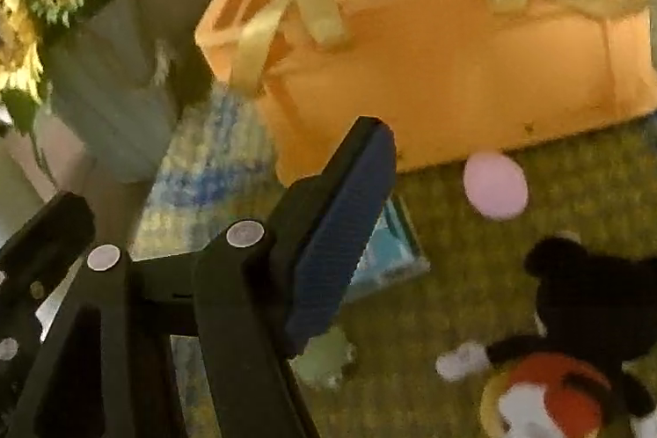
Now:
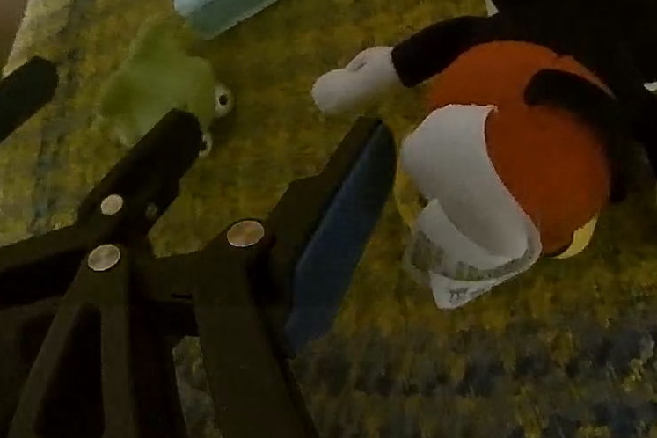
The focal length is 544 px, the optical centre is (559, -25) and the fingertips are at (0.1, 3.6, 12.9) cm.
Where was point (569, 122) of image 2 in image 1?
[583, 394]
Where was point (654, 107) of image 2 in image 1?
[629, 380]
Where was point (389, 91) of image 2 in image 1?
[482, 368]
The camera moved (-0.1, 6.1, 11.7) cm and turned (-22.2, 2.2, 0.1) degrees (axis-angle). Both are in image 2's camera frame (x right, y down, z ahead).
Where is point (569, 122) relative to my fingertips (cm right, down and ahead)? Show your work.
In image 1: (583, 394)
Lens distortion: too large to triangulate
Depth ≈ 9.4 cm
Right of the camera = (x - centre x) * depth / focal length = (569 - 559) * 9.4 / 544 = 0.2 cm
Down from the camera = (y - centre y) * depth / focal length = (122 - (-25)) * 9.4 / 544 = 2.5 cm
Offset = (right, down, depth) - fingertips = (0.2, 2.5, 9.4) - (0.1, 3.6, 12.9) = (0.1, -1.1, -3.5) cm
Between the fingers? no
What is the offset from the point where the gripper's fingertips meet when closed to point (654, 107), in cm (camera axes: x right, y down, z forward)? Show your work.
In image 1: (629, 380)
Lens distortion: too large to triangulate
Depth ≈ 11.7 cm
Right of the camera = (x - centre x) * depth / focal length = (654 - 559) * 11.7 / 544 = 2.0 cm
Down from the camera = (y - centre y) * depth / focal length = (107 - (-25)) * 11.7 / 544 = 2.8 cm
Offset = (right, down, depth) - fingertips = (2.0, 2.8, 11.7) - (0.1, 3.6, 12.9) = (1.9, -0.8, -1.2) cm
Between the fingers? yes
